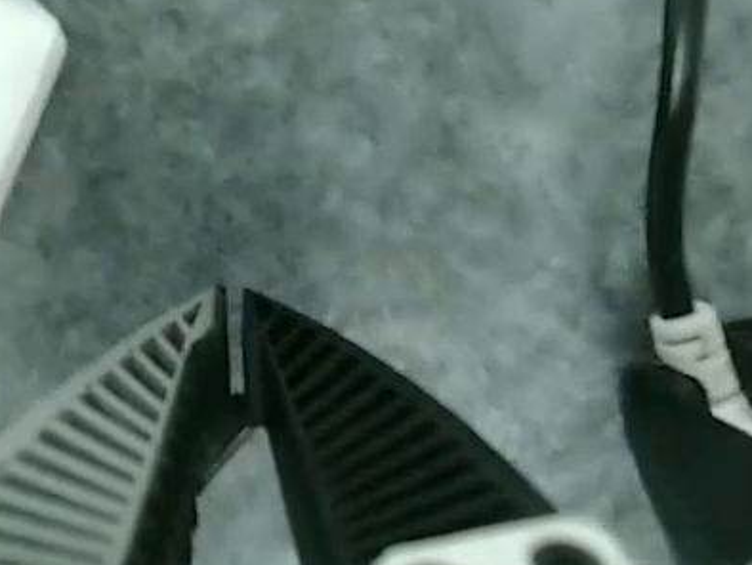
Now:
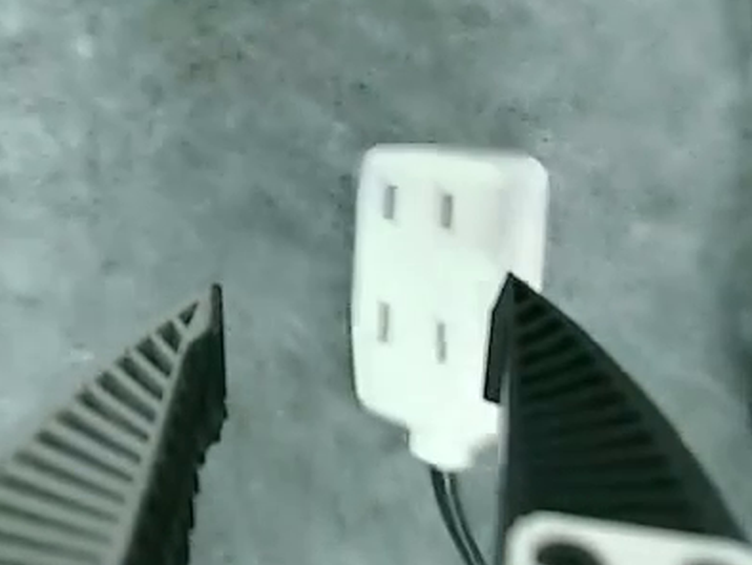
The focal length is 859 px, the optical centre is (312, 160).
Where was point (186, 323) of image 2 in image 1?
on the gripper
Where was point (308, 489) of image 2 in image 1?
hidden
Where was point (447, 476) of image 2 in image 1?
hidden
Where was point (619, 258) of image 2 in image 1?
[455, 164]
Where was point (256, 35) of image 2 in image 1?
out of view
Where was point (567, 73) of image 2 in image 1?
out of view
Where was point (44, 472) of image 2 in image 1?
on the gripper
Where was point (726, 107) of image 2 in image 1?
out of view
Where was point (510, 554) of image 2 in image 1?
on the gripper
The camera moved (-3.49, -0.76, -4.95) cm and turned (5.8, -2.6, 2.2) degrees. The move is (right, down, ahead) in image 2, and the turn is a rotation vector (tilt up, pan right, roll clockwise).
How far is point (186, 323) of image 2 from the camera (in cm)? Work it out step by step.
Match in image 1: it moves with the camera, so can't triangulate
Depth by eye: about 11.3 cm
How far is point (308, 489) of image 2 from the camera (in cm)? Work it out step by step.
Match in image 1: hidden, so can't triangulate
Depth by eye: about 16.8 cm
